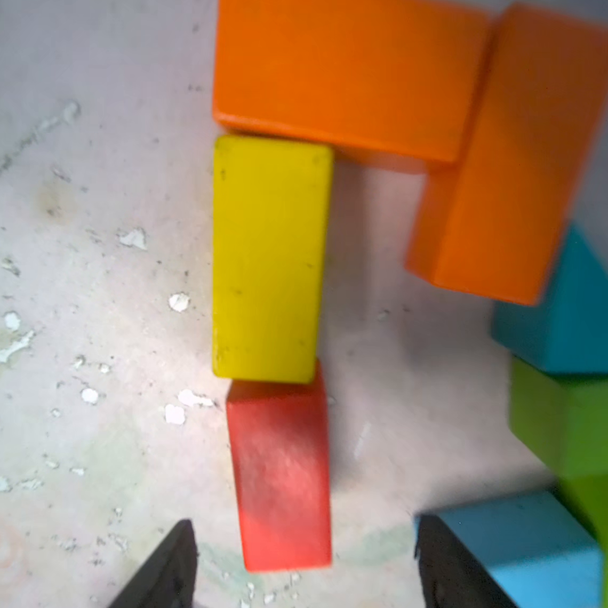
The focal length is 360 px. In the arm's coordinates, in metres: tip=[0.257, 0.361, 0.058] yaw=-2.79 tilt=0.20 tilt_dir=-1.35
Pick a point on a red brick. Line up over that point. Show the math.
Red brick: at (280, 473)
Spot straight below the gripper: (297, 487)
Error right in the picture ≈ -0.005 m
Error up in the picture ≈ 0.004 m
Picture right, in the arm's axes = (cos(yaw), sin(yaw)) = (cos(-2.79), sin(-2.79)) = (-0.939, -0.344)
Picture up, in the arm's axes = (-sin(yaw), cos(yaw)) = (0.344, -0.939)
Move = error right × picture right + error up × picture up = -0.005 × (-0.939, -0.344) + 0.004 × (0.344, -0.939) = (0.006, -0.002) m
New position = tip + move = (0.257, 0.361) + (0.006, -0.002) = (0.263, 0.359) m
Length of the move = √(0.006² + (-0.002)²) = 0.006 m
Lined up before the move (within 0.02 m)? 0.006 < 0.02, so yes
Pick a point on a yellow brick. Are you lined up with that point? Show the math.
Yellow brick: at (271, 257)
Spot straight below the gripper: (297, 487)
Error right in the picture ≈ -0.007 m
Error up in the picture ≈ 0.064 m
Picture right, in the arm's axes = (cos(yaw), sin(yaw)) = (cos(-2.79), sin(-2.79)) = (-0.939, -0.344)
Picture up, in the arm's axes = (-sin(yaw), cos(yaw)) = (0.344, -0.939)
Move = error right × picture right + error up × picture up = -0.007 × (-0.939, -0.344) + 0.064 × (0.344, -0.939) = (0.029, -0.058) m
New position = tip + move = (0.257, 0.361) + (0.029, -0.058) = (0.286, 0.303) m
Length of the move = √(0.029² + (-0.058)²) = 0.065 m
Lined up (within 0.02 m)? 0.065 ≥ 0.02, so no
